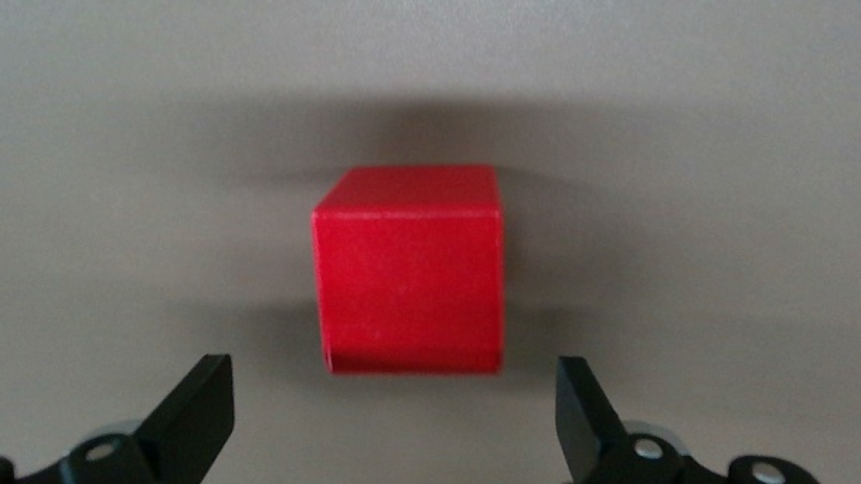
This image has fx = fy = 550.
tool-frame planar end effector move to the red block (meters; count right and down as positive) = [+0.004, -0.045]
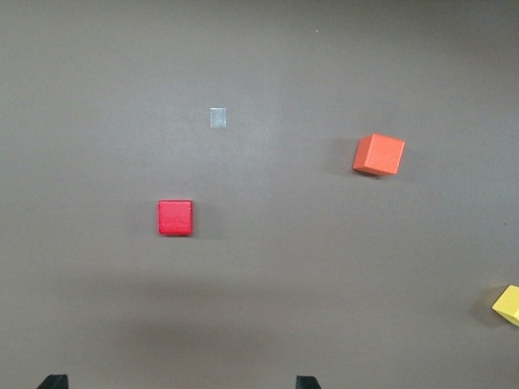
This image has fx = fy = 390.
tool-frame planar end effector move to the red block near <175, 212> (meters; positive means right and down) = [-0.037, -0.066]
